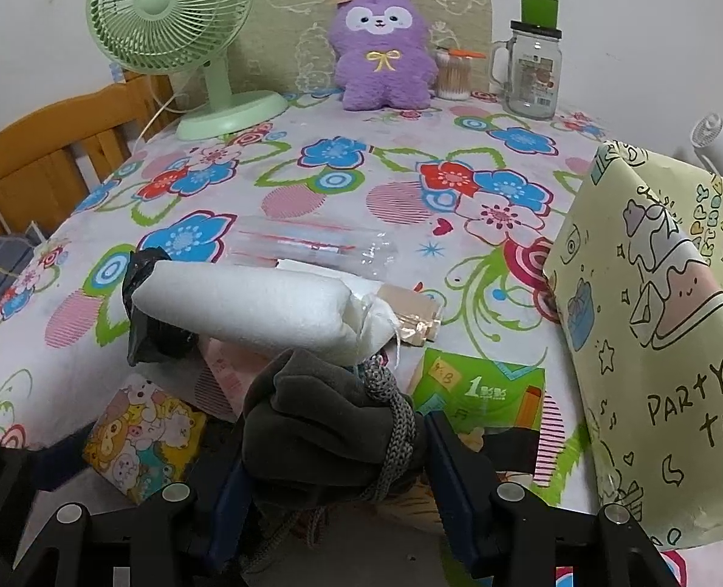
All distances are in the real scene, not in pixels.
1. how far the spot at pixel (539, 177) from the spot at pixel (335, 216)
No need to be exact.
Approximately 8 inches.
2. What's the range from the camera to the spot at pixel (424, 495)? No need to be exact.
Approximately 4 inches.
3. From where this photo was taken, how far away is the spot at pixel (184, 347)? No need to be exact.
Approximately 7 inches.
